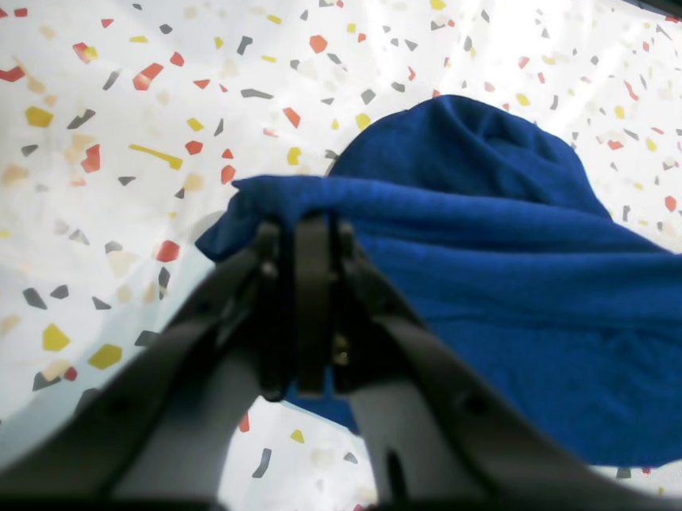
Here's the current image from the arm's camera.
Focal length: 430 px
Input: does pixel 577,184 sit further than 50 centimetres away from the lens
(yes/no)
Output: No
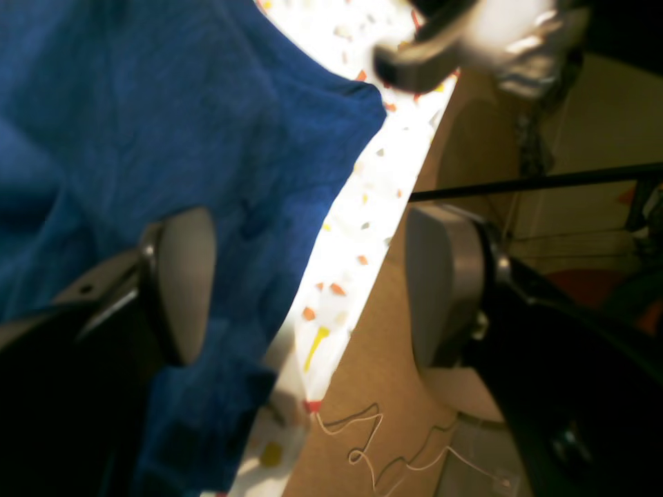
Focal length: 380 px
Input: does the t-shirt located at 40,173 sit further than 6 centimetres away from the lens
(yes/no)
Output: Yes
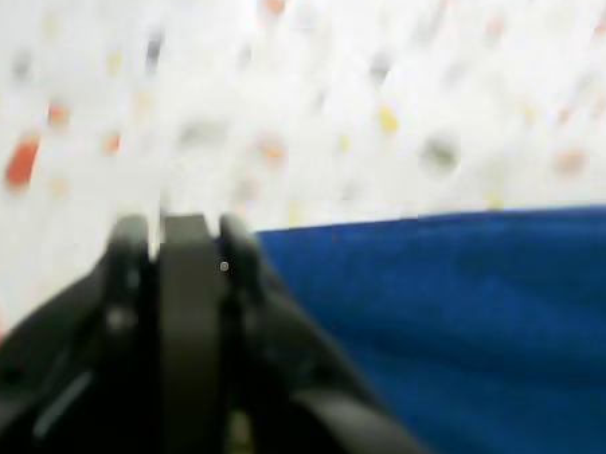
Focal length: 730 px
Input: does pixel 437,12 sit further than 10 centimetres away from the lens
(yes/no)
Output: Yes
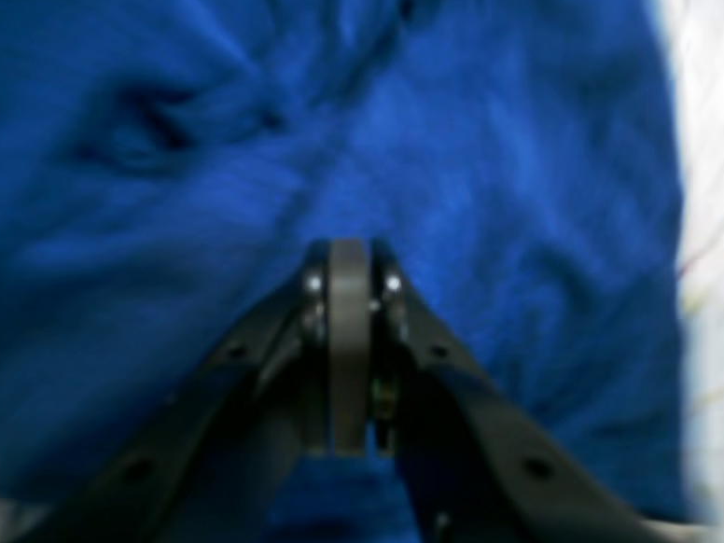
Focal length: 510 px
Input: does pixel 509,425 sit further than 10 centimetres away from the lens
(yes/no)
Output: No
